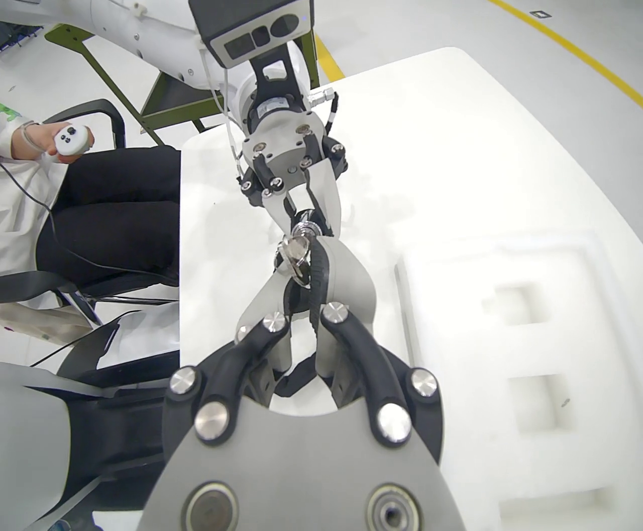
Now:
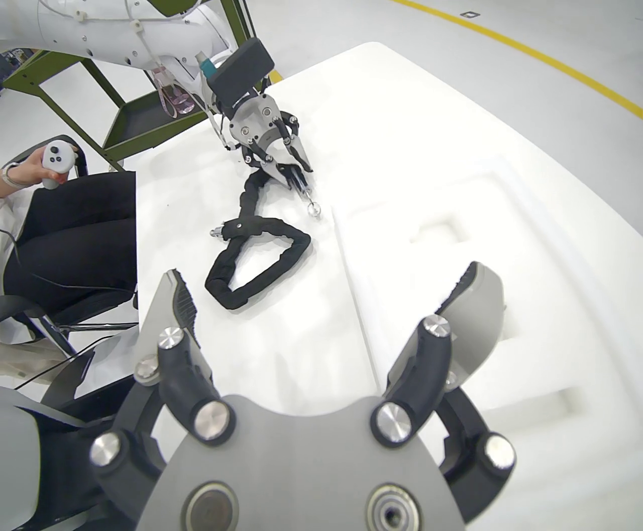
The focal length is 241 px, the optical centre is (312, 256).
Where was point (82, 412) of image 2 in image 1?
[101, 380]
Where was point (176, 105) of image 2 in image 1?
hidden
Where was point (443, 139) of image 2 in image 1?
[524, 184]
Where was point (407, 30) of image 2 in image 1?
[469, 20]
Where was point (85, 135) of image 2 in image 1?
[124, 99]
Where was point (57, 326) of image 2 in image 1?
[84, 296]
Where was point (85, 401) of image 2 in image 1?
[106, 372]
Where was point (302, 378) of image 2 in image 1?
hidden
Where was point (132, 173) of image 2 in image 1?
[176, 152]
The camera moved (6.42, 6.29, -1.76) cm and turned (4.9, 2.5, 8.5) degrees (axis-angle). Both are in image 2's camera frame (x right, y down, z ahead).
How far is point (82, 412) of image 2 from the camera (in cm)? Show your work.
In image 1: (101, 380)
Lens distortion: too large to triangulate
Depth ≈ 54.4 cm
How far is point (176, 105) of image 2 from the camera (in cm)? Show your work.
In image 1: hidden, so can't triangulate
Depth ≈ 89.9 cm
